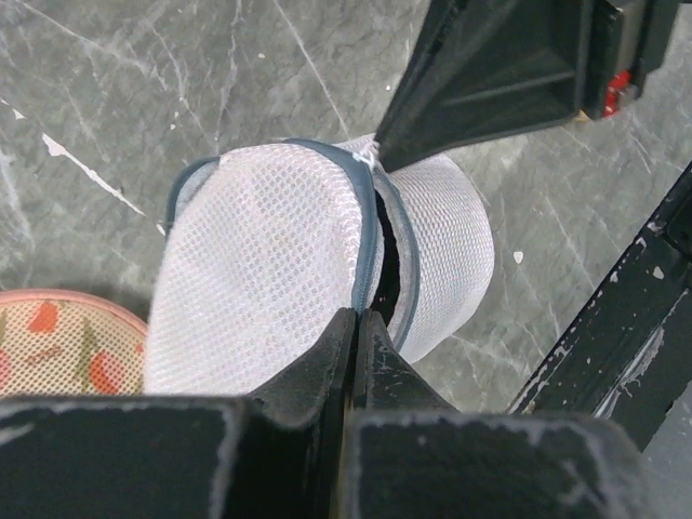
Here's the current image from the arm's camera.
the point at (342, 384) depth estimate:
8.8 cm
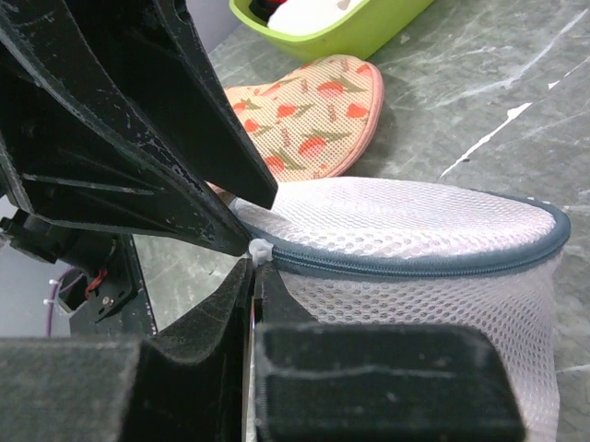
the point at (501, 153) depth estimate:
35.4 cm
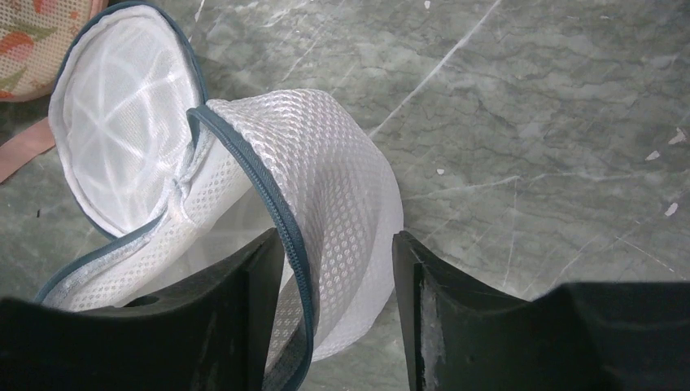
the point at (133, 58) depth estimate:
22.2 cm
